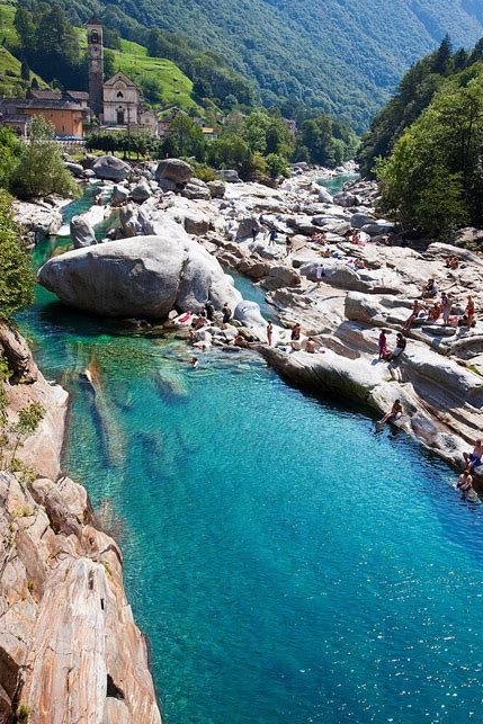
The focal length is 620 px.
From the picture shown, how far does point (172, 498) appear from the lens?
21327 mm

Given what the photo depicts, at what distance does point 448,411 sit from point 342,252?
101 feet

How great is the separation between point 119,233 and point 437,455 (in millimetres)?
35389

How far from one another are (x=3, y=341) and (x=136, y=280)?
13573 millimetres

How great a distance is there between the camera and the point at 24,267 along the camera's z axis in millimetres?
26206

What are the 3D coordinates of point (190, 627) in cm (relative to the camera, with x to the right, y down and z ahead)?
(-131, 686, 1602)

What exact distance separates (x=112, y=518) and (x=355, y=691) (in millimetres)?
9190

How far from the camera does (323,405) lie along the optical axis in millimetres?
29824

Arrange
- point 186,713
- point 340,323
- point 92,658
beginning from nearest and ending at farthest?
point 92,658, point 186,713, point 340,323

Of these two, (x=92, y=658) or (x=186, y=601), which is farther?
(x=186, y=601)

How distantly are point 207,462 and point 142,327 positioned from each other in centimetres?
1570

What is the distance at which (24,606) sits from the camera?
37.4ft

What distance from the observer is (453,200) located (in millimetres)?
56605

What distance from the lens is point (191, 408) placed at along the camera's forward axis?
92.1 feet

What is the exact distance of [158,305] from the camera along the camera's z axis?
3756 centimetres

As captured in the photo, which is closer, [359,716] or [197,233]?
[359,716]

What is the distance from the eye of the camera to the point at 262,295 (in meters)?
48.1

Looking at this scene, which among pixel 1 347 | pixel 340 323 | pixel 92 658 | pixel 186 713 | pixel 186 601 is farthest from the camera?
pixel 340 323

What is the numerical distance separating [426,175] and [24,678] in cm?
5969

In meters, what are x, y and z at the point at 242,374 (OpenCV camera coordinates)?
(0.06, 0.64, 32.40)

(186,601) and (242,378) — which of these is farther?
(242,378)

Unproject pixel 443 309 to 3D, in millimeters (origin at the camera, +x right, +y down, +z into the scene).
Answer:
(11542, -3032, 35785)

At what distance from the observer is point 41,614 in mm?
11575
